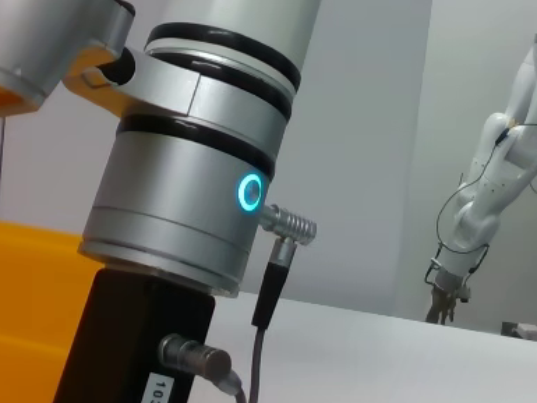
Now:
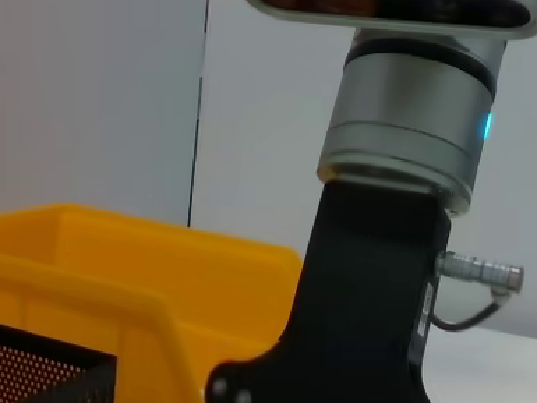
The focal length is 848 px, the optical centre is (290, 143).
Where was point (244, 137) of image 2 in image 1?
[61, 105]
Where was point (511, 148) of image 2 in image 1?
[344, 119]
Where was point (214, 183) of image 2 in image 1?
[26, 156]
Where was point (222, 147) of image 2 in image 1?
[35, 116]
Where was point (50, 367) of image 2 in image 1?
out of view
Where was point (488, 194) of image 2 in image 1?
[322, 166]
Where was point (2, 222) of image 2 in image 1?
out of view
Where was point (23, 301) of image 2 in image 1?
out of view
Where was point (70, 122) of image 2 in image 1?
out of view
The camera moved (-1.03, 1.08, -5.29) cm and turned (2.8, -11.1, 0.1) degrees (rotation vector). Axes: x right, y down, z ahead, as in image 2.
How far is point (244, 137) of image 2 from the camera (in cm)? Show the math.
Same point in image 1: (61, 105)
Lens distortion: small
Without the rotation = (61, 105) rotated by (-2.8, 11.1, -0.1) degrees = (231, 147)
Disparity in x = 231 - 244 = -13 px
Pixels from centre = 231 - 290 = -59 px
Depth = (focal length * move right - pixels from centre * move ahead) / disparity = (848 * (-1.03) - (-59) * (-5.29)) / (-13) = (-873.44 - 312.11) / (-13) = -1185.55 / (-13) = 91.2 cm
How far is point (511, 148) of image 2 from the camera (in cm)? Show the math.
Same point in image 1: (344, 119)
Lens distortion: small
Without the rotation = (344, 119) rotated by (-2.8, 11.1, -0.1) degrees = (513, 160)
Disparity in y = 160 - 148 = 12 px
Pixels from centre = 160 - 143 = 17 px
Depth = (focal length * move down - pixels from centre * move ahead) / disparity = (848 * 1.08 - 17 * (-5.29)) / 12 = (915.84 - (-89.93)) / 12 = 1005.77 / 12 = 83.8 cm
